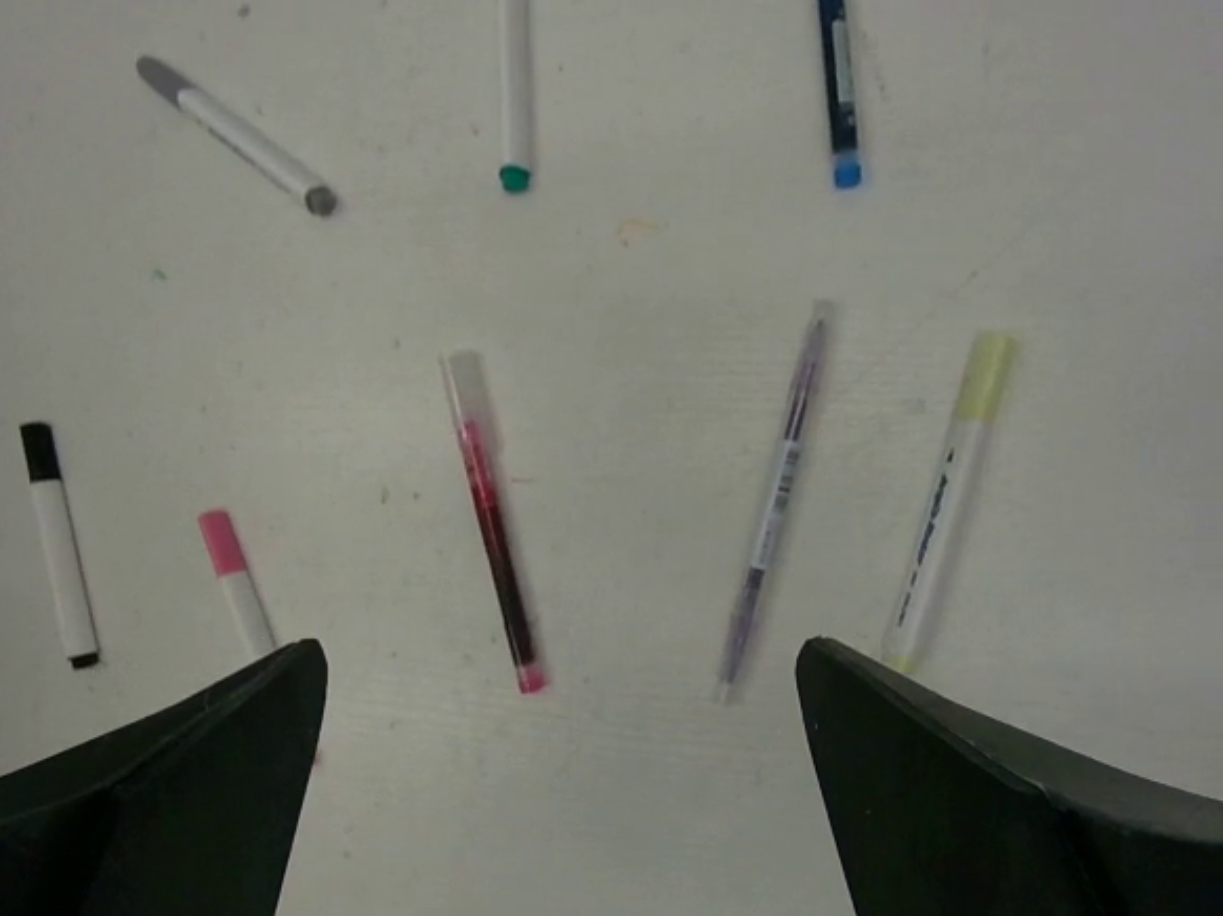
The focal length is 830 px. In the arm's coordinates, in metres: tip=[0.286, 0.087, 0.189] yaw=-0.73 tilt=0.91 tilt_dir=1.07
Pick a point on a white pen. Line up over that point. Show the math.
White pen: pixel (188, 95)
Spot straight below the gripper: (699, 564)
Error right in the picture: about -0.231 m
Error up in the picture: about 0.213 m
Picture right, in the arm's axes = (cos(yaw), sin(yaw)) = (cos(-0.73), sin(-0.73)) = (0.745, -0.667)
Picture up, in the arm's axes = (-sin(yaw), cos(yaw)) = (0.667, 0.745)
Move = error right * picture right + error up * picture up = -0.231 * (0.745, -0.667) + 0.213 * (0.667, 0.745) = (-0.030, 0.313) m
Goal = tip + move = (0.286, 0.087) + (-0.030, 0.313) = (0.256, 0.400) m
Length of the move = sqrt((-0.030)^2 + 0.313^2) = 0.314 m
Already lined up (within 0.02 m)? 0.314 >= 0.02, so no
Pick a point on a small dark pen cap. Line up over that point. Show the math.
Small dark pen cap: pixel (38, 442)
Spot straight below the gripper: (699, 564)
Error right in the picture: about -0.325 m
Error up in the picture: about 0.057 m
Picture right, in the arm's axes = (cos(yaw), sin(yaw)) = (cos(-0.73), sin(-0.73)) = (0.745, -0.667)
Picture up, in the arm's axes = (-sin(yaw), cos(yaw)) = (0.667, 0.745)
Move = error right * picture right + error up * picture up = -0.325 * (0.745, -0.667) + 0.057 * (0.667, 0.745) = (-0.204, 0.259) m
Goal = tip + move = (0.286, 0.087) + (-0.204, 0.259) = (0.082, 0.346) m
Length of the move = sqrt((-0.204)^2 + 0.259^2) = 0.330 m
Already lined up (within 0.02 m)? 0.330 >= 0.02, so no
